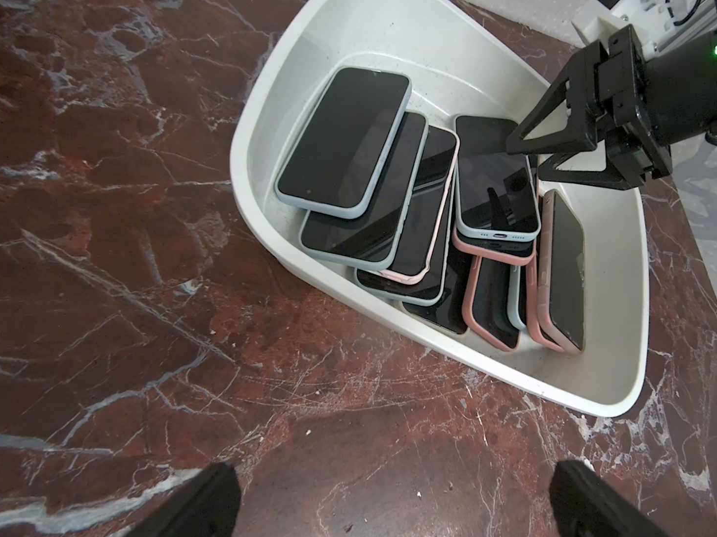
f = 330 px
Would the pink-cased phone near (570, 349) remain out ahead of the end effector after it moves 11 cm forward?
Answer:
yes
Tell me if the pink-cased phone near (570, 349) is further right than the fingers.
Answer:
yes
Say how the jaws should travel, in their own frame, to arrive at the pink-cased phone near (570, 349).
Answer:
right by 16.7 cm; down by 9.8 cm; forward by 19.2 cm
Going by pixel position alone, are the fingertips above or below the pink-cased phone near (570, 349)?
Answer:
below
